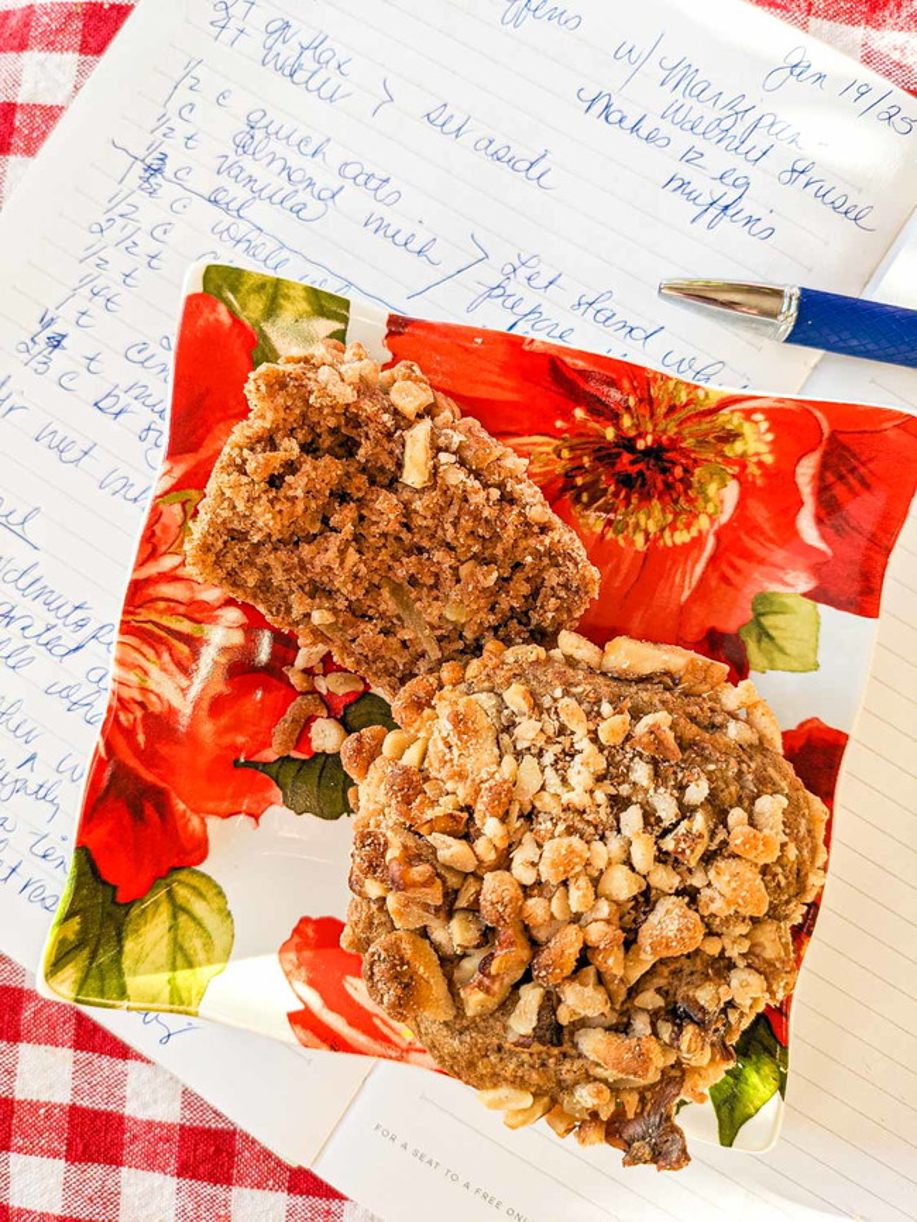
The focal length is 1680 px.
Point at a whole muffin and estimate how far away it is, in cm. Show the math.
Pixel: (583, 878)
Edge pixels: (536, 645), (629, 1162)
Apparent size = sqrt((629 - 536)^2 + (1162 - 645)^2) = 525 px
Physical size: about 8.0 cm
Depth = focal length * physical size / apparent size = 1680 * 8.0 / 525 = 25.6 cm
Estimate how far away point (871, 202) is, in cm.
32.9
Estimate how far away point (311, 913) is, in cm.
29.7
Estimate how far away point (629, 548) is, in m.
0.29
